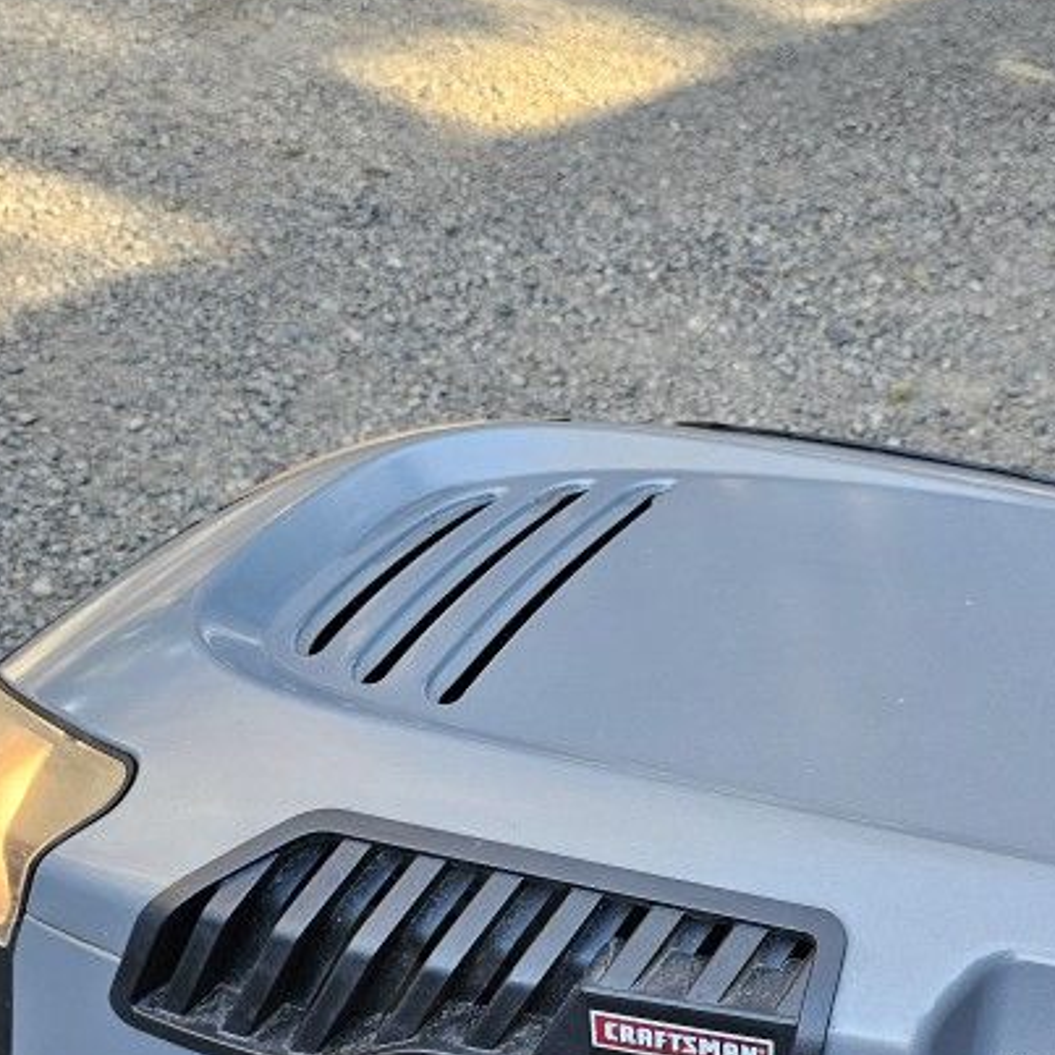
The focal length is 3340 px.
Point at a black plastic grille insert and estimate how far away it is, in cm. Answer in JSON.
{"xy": [488, 972], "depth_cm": 157.3}
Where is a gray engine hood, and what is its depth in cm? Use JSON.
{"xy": [718, 708], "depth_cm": 164.6}
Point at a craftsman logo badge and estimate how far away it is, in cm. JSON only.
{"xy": [681, 1043], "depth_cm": 153.2}
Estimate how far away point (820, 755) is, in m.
1.615
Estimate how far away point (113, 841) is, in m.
1.635
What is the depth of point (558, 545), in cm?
177.0
